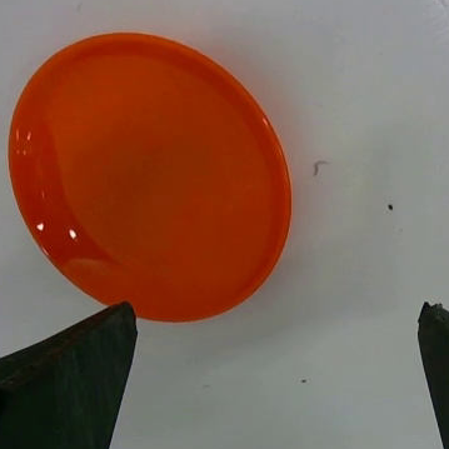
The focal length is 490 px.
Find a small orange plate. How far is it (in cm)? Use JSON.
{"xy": [149, 174], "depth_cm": 25.3}
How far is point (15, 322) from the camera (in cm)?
32.4
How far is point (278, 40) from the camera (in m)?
0.224
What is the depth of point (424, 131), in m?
0.230
